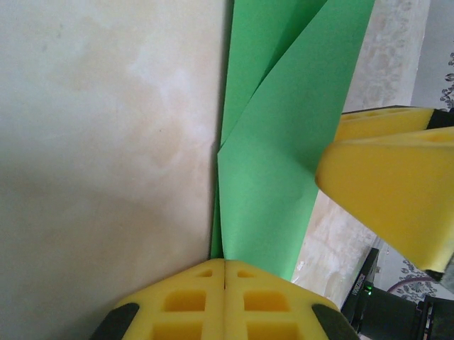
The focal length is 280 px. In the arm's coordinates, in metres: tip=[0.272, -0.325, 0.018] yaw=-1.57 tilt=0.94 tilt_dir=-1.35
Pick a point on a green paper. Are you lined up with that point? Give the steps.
Green paper: pixel (268, 156)
Spot straight below the gripper: (212, 268)
Offset right in the picture ≈ 0.018 m
Offset up in the picture ≈ 0.038 m
Picture right, in the arm's axes = (cos(yaw), sin(yaw)) = (cos(-1.57), sin(-1.57)) = (0.001, -1.000)
Picture up, in the arm's axes = (-sin(yaw), cos(yaw)) = (1.000, 0.001)
Move = offset right × picture right + offset up × picture up = 0.018 × (0.001, -1.000) + 0.038 × (1.000, 0.001) = (0.038, -0.018) m
Goal = tip + move = (0.272, -0.325) + (0.038, -0.018) = (0.310, -0.343) m
Distance to move = √(0.038² + (-0.018)²) = 0.042 m
Lined up (within 0.02 m)? 0.042 ≥ 0.02, so no
